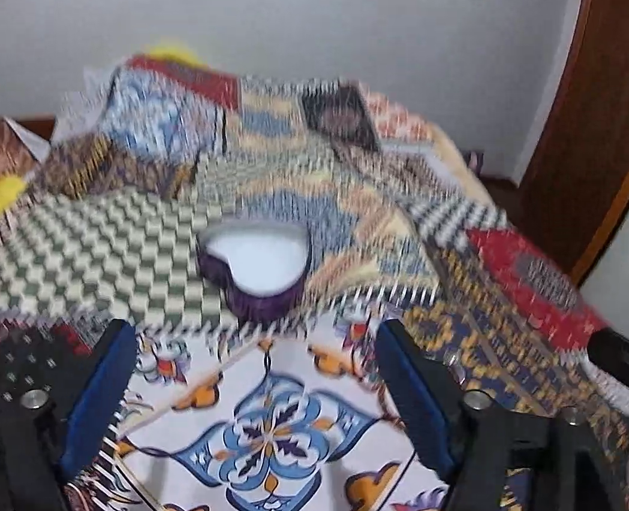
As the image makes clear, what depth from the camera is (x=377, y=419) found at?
191mm

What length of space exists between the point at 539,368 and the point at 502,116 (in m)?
2.01

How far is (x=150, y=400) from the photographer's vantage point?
0.20 m

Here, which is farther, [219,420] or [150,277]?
[150,277]

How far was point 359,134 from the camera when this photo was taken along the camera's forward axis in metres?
0.72

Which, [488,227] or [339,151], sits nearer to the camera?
[488,227]

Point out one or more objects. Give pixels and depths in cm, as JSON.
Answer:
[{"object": "patchwork bedspread", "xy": [267, 447], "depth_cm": 17.6}, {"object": "purple heart-shaped jewelry box", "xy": [253, 271], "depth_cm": 29.1}]

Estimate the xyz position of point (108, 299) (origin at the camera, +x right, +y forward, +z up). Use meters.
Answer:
(-0.158, 0.252, -0.037)

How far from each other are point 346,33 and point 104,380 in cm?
156.3

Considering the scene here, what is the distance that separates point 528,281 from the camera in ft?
1.18

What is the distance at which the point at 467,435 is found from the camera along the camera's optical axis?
0.228 ft

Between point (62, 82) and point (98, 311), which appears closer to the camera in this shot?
point (98, 311)

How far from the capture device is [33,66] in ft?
3.24

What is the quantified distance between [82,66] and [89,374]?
1.51 m

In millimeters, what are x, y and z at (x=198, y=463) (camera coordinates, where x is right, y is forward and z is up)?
(-61, 178, -121)

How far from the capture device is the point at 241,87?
762 mm

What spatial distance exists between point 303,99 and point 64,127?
0.52 m
